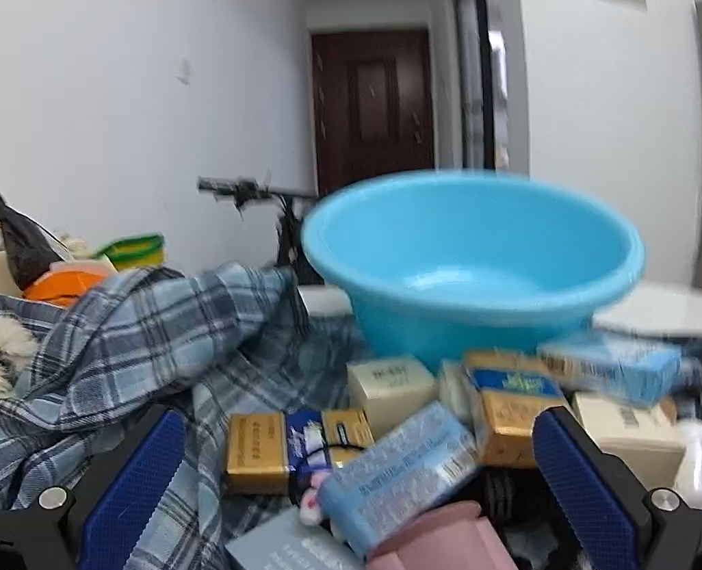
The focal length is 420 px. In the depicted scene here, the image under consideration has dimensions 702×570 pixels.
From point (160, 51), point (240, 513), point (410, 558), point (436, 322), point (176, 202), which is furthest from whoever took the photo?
point (176, 202)

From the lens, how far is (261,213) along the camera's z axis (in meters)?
2.066

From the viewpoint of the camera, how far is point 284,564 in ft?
0.533

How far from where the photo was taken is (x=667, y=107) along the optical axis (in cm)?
131.5

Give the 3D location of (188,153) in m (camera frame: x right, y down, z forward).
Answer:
(-0.534, -0.430, 1.260)

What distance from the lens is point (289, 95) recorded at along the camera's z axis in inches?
104.97

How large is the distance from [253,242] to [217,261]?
442 mm

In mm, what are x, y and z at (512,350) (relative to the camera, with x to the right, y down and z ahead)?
(102, 41, 249)

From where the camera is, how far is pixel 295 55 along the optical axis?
9.259 ft

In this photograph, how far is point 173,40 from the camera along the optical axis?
1.066 meters

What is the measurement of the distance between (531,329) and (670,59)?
6.264 ft

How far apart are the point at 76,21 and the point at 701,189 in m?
2.335

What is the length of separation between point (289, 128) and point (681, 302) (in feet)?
8.545

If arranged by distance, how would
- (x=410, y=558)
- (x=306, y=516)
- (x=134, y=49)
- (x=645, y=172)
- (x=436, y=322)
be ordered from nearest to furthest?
(x=410, y=558) < (x=306, y=516) < (x=436, y=322) < (x=134, y=49) < (x=645, y=172)

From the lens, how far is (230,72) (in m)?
1.567

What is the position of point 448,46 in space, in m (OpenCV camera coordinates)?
(0.897, -2.226, 3.390)

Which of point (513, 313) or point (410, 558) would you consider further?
point (513, 313)

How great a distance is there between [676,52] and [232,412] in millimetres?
2107

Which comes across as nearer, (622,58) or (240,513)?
(240,513)

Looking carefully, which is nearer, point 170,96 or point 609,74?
point 170,96

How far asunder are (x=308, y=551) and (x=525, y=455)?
11.0cm

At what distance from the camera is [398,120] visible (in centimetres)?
400.9

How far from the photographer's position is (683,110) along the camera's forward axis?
51.23 inches
